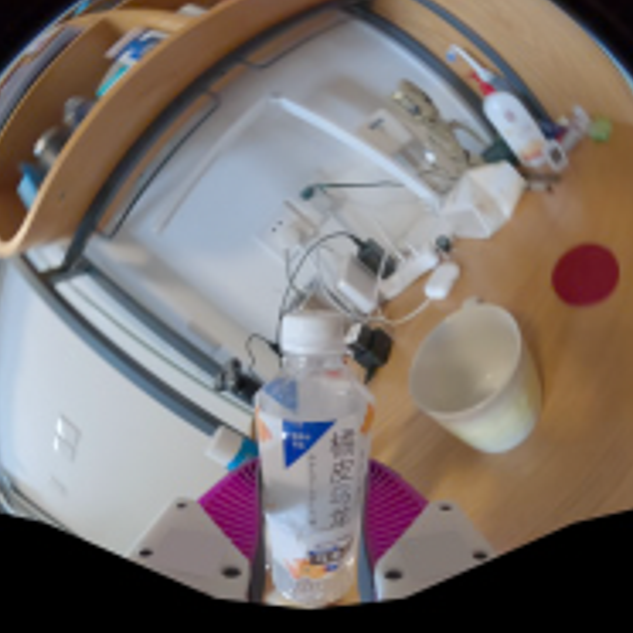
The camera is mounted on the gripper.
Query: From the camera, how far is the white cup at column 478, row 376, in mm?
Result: Around 228mm.
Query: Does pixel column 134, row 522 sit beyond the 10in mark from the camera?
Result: yes
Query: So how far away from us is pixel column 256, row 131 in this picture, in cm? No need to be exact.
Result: Looks like 48cm.
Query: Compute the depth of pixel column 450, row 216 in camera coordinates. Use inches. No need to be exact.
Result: About 17in.
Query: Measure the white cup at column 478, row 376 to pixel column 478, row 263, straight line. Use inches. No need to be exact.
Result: approx 8in
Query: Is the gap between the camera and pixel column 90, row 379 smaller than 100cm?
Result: yes
